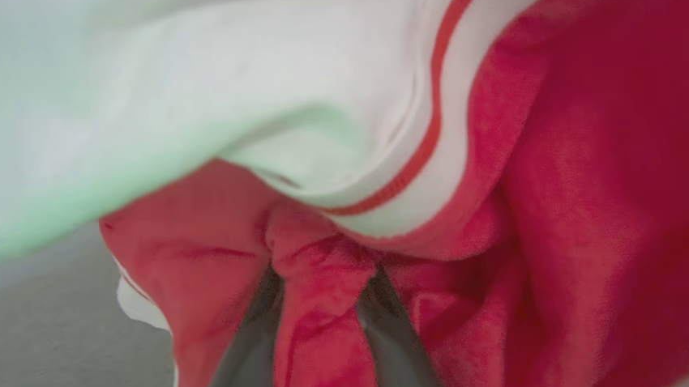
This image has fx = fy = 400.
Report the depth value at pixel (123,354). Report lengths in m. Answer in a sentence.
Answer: From where the picture was taken, pixel (123,354) is about 0.274 metres away.
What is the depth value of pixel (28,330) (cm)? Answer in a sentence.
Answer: From where the picture was taken, pixel (28,330) is about 28.5 centimetres away.
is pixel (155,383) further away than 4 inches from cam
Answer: yes
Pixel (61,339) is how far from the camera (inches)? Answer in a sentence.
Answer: Seen from the camera, pixel (61,339) lies at a depth of 11.1 inches.
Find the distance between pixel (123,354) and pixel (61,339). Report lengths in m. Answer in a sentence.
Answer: The distance separating pixel (123,354) and pixel (61,339) is roughly 0.054 metres.
